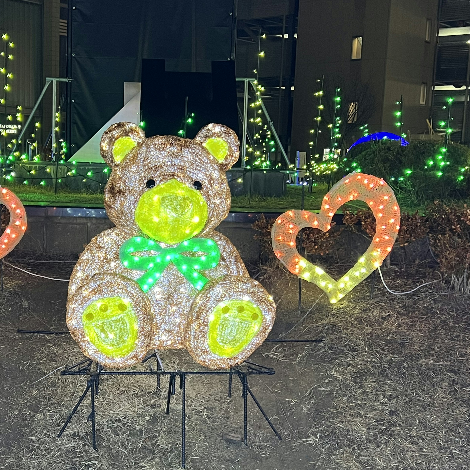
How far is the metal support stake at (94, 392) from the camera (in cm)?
339.3
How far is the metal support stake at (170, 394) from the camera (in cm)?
371.1
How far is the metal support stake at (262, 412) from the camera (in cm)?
343.1
